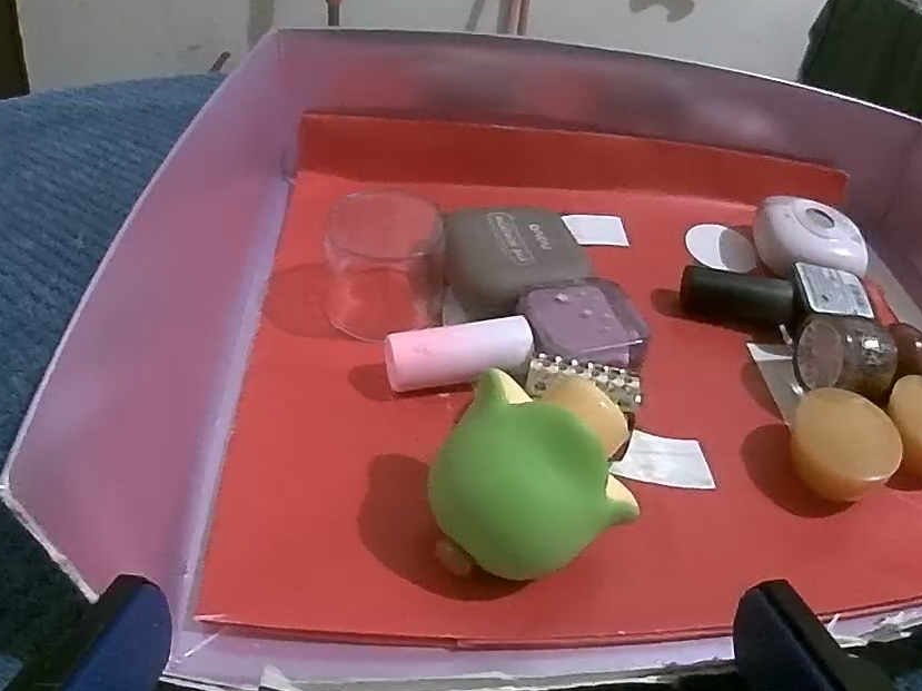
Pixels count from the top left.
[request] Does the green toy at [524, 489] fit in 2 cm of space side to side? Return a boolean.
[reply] false
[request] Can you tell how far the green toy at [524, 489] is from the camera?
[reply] 13.8 cm or so.
